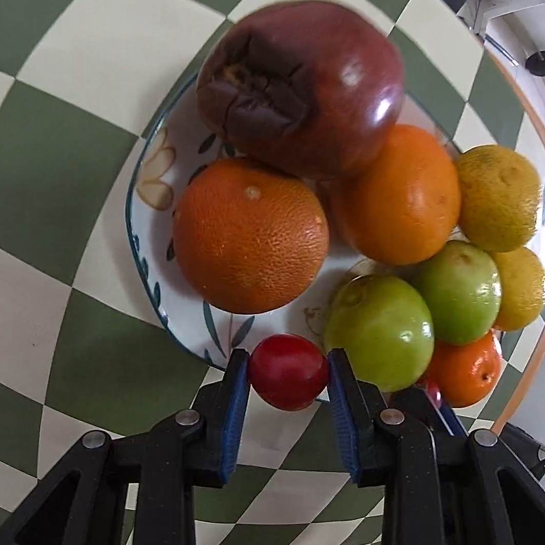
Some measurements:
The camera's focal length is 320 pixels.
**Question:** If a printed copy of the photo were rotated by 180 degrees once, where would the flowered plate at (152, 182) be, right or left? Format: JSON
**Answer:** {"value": "right"}

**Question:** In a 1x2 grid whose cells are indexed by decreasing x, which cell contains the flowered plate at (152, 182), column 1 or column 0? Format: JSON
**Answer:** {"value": "column 1"}

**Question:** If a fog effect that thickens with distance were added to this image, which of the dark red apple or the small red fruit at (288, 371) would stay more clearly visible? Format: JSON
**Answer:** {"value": "the dark red apple"}

